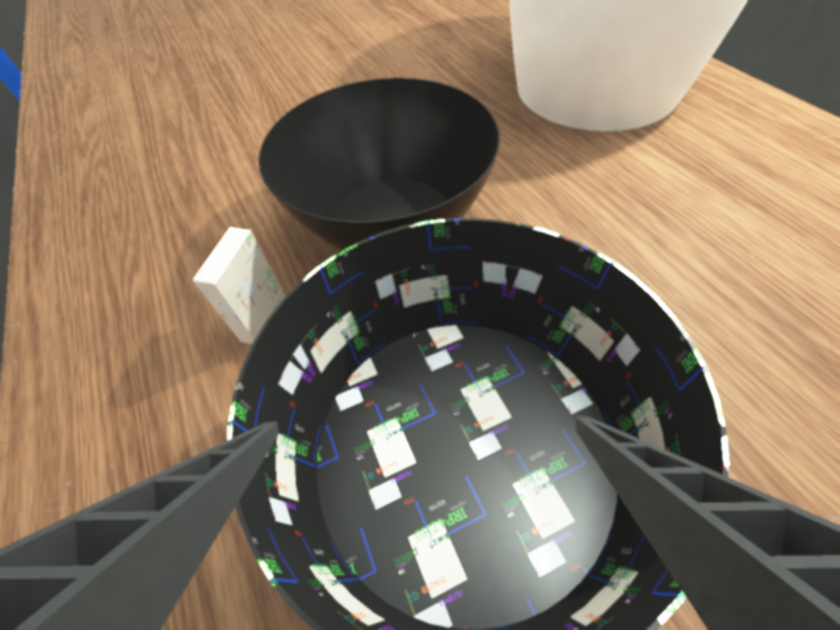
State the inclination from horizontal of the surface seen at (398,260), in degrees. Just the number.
84

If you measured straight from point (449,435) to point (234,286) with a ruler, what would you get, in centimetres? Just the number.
16.3

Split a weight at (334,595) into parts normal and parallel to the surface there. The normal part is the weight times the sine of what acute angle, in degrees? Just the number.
8

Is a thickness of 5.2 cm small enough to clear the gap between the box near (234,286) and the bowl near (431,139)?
no

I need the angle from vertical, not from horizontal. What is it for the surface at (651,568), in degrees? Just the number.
7

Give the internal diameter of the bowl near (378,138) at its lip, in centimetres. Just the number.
16.8

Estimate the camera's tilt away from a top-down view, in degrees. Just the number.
35

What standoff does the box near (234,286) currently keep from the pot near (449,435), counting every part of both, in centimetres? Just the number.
6.1

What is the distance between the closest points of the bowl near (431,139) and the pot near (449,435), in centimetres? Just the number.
1.5

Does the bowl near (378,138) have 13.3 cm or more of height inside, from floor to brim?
no

